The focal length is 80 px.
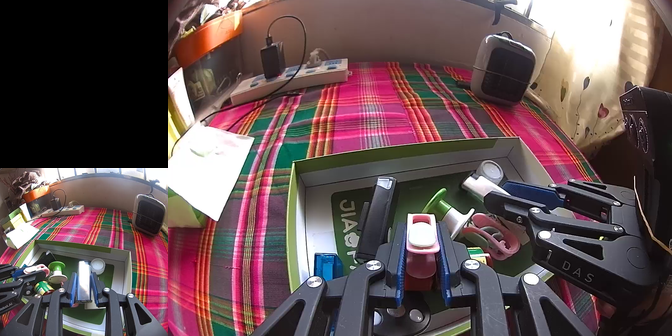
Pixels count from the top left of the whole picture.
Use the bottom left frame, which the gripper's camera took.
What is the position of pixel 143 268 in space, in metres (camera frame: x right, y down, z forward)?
(0.136, 0.036, 0.140)

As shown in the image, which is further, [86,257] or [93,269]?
[86,257]

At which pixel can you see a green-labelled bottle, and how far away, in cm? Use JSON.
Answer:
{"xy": [43, 287], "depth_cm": 10.7}

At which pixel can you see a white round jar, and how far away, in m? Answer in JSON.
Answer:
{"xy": [98, 265], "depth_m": 0.140}

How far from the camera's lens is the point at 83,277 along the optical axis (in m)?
0.116

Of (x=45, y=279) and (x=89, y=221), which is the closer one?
(x=45, y=279)

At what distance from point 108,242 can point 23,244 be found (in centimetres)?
31.5

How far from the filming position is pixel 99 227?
0.844 ft

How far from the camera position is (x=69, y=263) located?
172 millimetres

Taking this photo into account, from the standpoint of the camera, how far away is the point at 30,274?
0.100 metres

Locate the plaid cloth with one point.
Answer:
(154, 258)

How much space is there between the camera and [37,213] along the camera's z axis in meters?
0.493

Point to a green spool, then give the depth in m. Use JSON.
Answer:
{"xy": [56, 271], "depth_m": 0.132}

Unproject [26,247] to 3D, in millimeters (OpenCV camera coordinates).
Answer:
(-214, -20, 242)

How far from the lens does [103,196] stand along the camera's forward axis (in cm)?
37.4

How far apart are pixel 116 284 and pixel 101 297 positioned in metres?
0.074

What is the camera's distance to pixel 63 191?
1.466ft

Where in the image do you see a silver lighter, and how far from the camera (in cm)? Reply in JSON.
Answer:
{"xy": [83, 281], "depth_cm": 11.1}

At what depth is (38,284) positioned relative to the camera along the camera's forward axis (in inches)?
4.34

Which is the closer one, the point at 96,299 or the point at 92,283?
the point at 96,299

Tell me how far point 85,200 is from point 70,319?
0.569 m

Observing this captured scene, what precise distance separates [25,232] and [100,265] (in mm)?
343

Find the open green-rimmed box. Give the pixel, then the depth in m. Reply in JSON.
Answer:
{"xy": [127, 266], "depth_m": 0.132}
